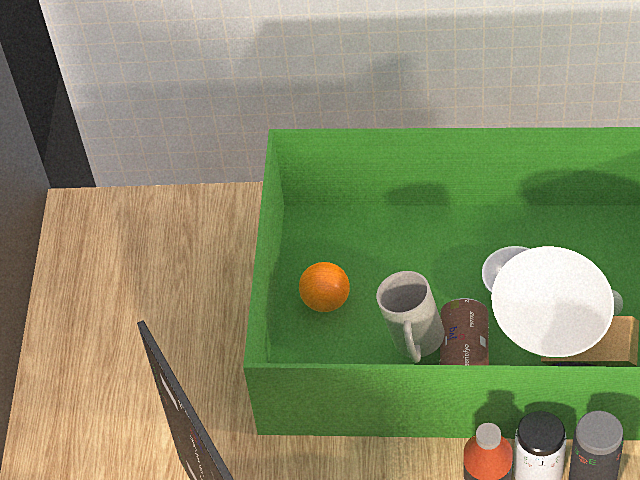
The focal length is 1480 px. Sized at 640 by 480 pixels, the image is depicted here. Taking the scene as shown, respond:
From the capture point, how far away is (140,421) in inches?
79.96

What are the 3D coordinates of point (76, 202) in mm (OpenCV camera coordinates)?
(-374, -58, 2277)

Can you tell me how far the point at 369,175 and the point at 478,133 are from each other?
18.2 centimetres

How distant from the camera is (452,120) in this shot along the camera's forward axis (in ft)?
8.40

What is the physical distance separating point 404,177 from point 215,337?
361 mm

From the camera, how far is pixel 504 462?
5.961ft

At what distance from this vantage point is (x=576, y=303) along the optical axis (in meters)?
1.97

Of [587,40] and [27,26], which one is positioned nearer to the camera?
[587,40]

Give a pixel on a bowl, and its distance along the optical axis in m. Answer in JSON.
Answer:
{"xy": [552, 302], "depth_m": 1.973}

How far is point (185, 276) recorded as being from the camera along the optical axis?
2175 mm

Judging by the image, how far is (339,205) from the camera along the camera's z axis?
2.23 m

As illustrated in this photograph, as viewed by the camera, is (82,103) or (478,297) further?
(82,103)

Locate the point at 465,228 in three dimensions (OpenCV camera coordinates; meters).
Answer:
(0.214, -0.017, 2.186)

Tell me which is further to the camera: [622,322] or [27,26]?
[27,26]

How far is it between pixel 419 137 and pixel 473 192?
14.5 cm

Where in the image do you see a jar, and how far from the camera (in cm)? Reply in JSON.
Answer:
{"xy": [596, 447], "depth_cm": 179.3}

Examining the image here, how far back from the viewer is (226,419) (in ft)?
6.64

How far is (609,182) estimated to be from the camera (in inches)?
84.59

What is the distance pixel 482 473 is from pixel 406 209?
523mm
